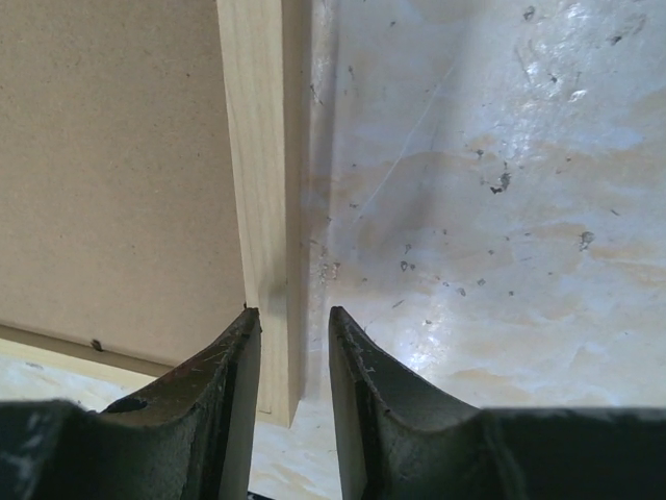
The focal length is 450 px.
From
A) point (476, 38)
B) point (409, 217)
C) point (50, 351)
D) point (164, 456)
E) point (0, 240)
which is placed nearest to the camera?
point (164, 456)

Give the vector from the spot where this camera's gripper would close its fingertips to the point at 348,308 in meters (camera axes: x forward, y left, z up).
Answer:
(0.018, -0.018, 0.000)

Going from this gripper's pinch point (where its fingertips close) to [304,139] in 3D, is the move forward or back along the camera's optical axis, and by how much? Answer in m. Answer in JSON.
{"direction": "back", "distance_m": 0.020}

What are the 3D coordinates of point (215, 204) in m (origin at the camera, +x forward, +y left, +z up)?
(0.149, 0.039, 0.015)

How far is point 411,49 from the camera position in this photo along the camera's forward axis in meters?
0.109

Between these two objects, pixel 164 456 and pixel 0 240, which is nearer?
pixel 164 456

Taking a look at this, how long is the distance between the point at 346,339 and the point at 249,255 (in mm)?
49

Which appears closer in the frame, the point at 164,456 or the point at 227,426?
the point at 164,456

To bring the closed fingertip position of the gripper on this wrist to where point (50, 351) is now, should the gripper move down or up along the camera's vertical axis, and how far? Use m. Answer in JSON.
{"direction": "down", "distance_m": 0.029}

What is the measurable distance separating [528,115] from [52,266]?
0.187 m

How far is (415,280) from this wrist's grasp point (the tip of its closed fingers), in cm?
4.2

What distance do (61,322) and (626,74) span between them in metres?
0.233

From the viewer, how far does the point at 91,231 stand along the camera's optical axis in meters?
0.167

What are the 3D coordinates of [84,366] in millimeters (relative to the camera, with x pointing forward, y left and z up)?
(214, 123, -58)

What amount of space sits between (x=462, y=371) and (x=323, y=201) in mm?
88

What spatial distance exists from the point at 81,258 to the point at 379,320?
0.122 meters

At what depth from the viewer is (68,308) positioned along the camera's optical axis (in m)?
0.200

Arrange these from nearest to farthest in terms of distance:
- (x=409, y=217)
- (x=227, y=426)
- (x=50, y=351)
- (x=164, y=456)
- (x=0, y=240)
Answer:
1. (x=164, y=456)
2. (x=227, y=426)
3. (x=409, y=217)
4. (x=0, y=240)
5. (x=50, y=351)

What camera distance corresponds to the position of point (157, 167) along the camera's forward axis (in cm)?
14.5

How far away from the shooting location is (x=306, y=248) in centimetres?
15.4

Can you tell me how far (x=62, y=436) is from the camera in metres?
0.031

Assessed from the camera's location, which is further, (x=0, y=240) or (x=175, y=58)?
(x=0, y=240)

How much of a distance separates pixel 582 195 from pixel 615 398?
88 mm

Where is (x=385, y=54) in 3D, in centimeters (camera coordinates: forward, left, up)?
(11.1, -1.3, 4.8)

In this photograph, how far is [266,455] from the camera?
0.832 ft

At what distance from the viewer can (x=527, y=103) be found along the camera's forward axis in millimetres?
111

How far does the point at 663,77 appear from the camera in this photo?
0.103 m
